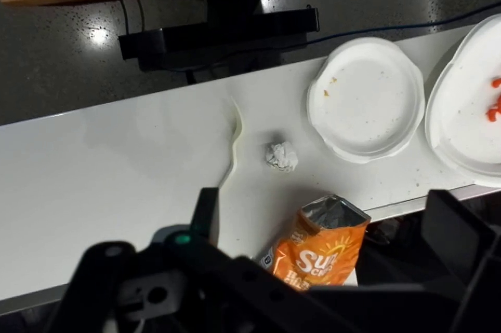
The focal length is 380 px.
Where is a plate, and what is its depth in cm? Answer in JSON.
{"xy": [364, 103], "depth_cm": 47.5}
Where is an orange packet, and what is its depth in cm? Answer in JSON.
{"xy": [311, 257], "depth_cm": 41.1}
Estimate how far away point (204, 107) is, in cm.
45.6
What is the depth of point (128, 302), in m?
0.104
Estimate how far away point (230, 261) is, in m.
0.098
